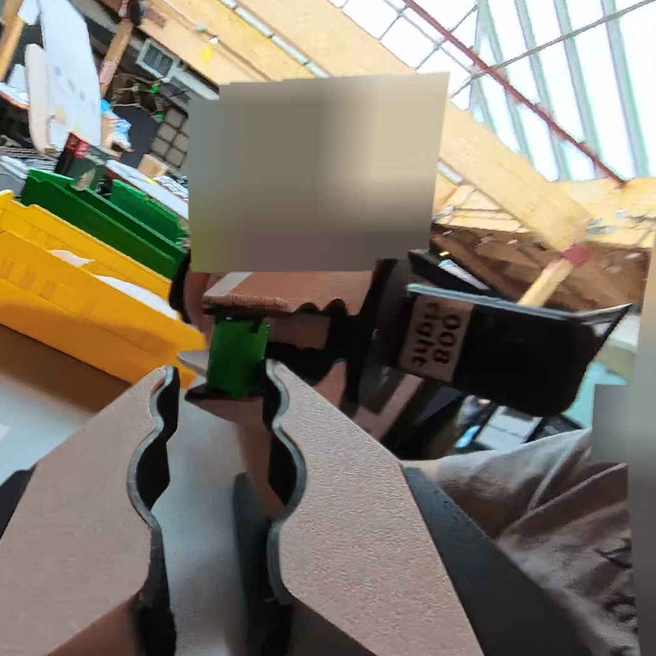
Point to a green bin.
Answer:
(104,214)

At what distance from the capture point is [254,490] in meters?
0.496

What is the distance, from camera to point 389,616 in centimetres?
6.5

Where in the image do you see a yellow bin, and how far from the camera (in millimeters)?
(45, 280), 508 millimeters

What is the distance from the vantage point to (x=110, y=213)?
0.985 meters

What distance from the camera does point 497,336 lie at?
0.252m
